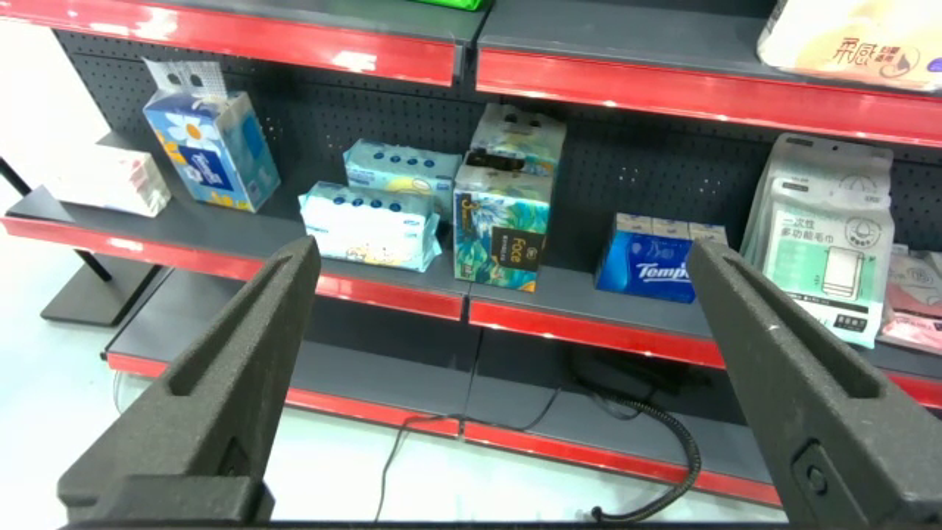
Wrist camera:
in the frame, does the white tissue pack at <371, 225> sit left or right of the blue pocket-tissue pack at <200, 117>?
1. right 2. left

1

Which direction on screen, down or up, brings the blue pocket-tissue pack at <200, 117> to the white tissue pack at <371, 225>?
1. down 2. up

1

Is the blue pocket-tissue pack at <200, 117> more than 80mm wide from edge to edge?
1. Yes 2. No

1

